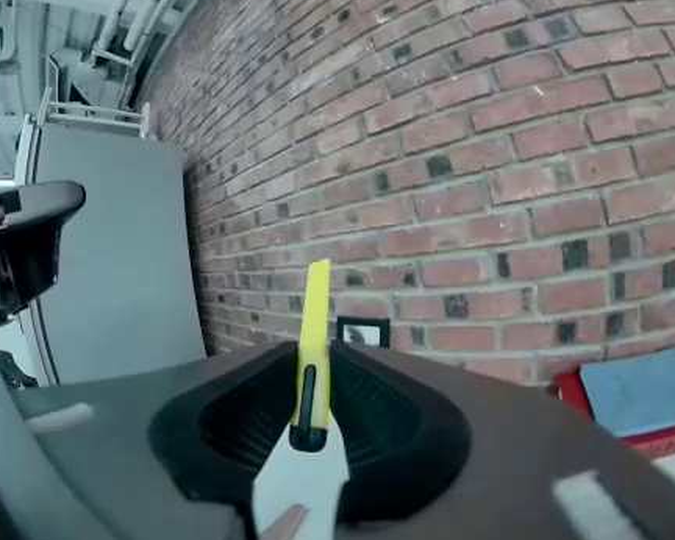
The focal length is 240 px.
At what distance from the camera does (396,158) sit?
386 mm

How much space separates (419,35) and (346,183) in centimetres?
32.8

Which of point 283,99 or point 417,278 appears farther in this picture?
point 283,99

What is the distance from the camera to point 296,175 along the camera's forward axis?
513 mm

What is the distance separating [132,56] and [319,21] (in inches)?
64.30

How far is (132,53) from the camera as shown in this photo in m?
0.81

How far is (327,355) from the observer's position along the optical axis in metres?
0.12

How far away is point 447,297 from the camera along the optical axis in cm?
39.1

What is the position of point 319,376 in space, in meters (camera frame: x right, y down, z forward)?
(-0.008, 0.052, 0.113)

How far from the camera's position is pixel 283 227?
564 millimetres

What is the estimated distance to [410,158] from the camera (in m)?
0.38

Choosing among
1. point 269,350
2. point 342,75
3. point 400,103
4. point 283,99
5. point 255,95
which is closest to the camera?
point 269,350

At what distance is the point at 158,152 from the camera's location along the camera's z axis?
611 millimetres

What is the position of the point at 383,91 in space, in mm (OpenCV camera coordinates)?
(95, -331, 362)

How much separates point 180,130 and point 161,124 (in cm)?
34.5

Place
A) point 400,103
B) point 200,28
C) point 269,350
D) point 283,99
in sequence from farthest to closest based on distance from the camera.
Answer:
point 200,28 → point 283,99 → point 400,103 → point 269,350

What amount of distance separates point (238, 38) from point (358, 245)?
2.773ft

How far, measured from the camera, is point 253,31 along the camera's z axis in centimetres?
48.9

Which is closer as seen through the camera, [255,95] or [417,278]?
[417,278]

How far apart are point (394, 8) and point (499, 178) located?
1.322ft

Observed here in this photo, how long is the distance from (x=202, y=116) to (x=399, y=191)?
0.84 m

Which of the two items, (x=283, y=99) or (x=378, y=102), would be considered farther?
(x=283, y=99)

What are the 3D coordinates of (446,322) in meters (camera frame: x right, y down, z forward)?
(0.187, 0.094, 0.400)
